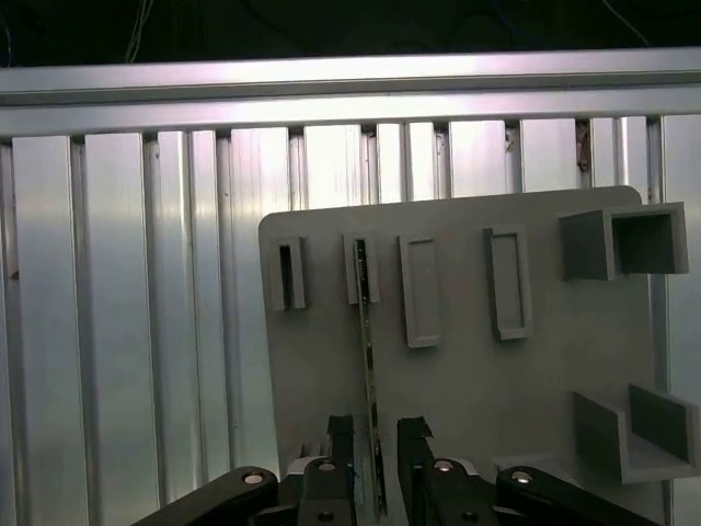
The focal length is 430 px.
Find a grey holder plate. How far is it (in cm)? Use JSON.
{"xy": [487, 340], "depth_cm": 23.1}
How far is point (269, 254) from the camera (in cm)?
21.4
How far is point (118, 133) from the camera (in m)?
0.23
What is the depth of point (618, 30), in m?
1.08
